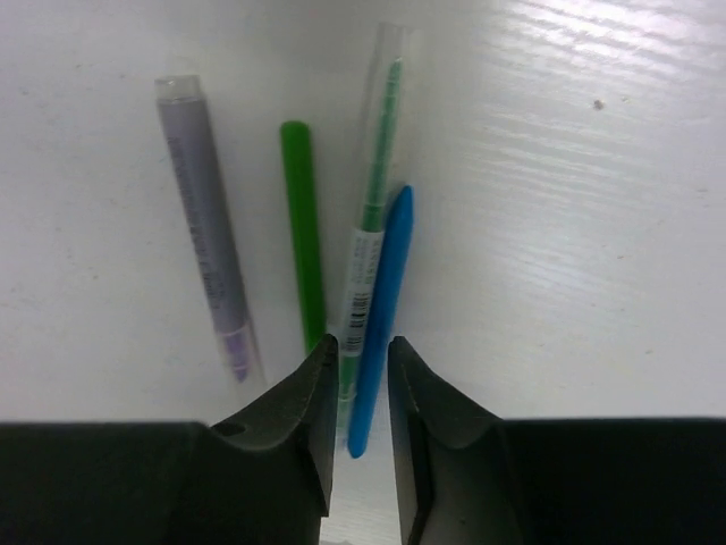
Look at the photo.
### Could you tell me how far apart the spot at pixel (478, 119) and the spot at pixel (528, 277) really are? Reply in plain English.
Measured point to point, the spot at pixel (478, 119) and the spot at pixel (528, 277) are 2.0 inches apart.

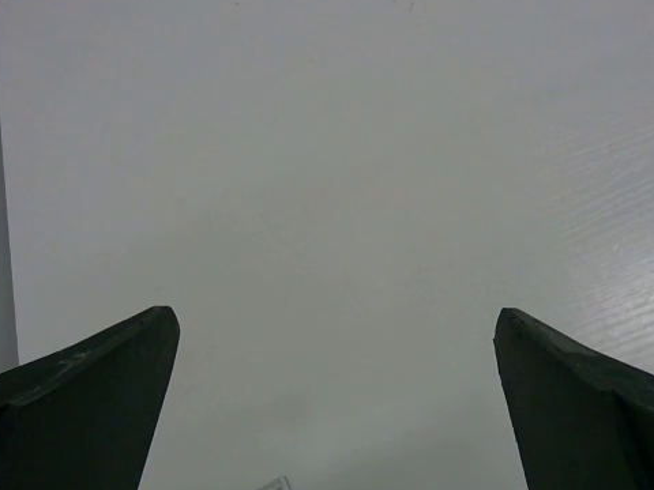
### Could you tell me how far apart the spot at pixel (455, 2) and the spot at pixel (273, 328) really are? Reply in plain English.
Measured point to point, the spot at pixel (455, 2) and the spot at pixel (273, 328) are 9.4 inches apart.

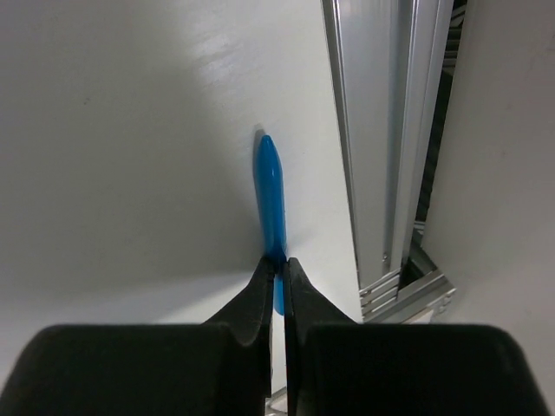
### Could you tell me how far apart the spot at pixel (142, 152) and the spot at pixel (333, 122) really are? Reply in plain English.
Measured point to point, the spot at pixel (142, 152) and the spot at pixel (333, 122) are 2.2 inches apart.

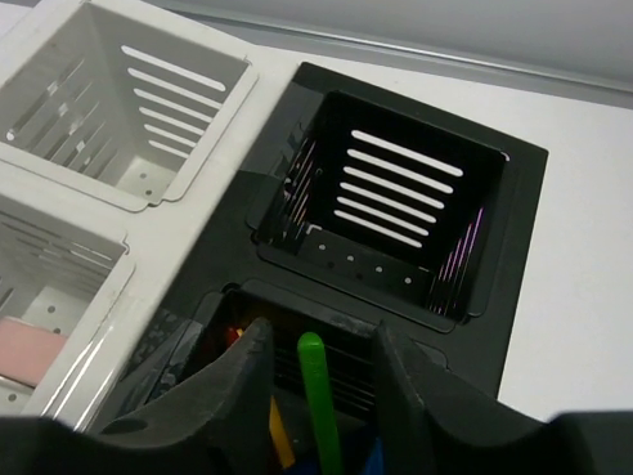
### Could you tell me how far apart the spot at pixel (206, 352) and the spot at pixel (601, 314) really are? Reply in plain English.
Measured point to point, the spot at pixel (206, 352) and the spot at pixel (601, 314) are 10.4 inches apart.

